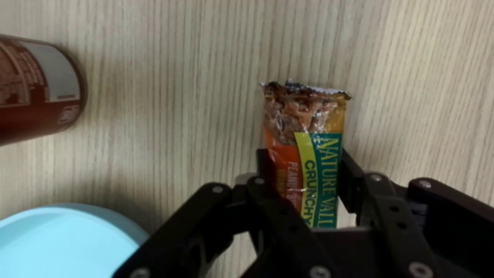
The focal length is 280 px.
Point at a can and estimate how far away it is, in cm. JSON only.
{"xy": [39, 88], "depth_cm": 13.7}
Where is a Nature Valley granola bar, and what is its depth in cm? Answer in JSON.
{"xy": [305, 154], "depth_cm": 14.6}
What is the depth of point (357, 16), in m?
0.157
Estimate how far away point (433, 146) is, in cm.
16.8
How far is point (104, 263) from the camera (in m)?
0.197
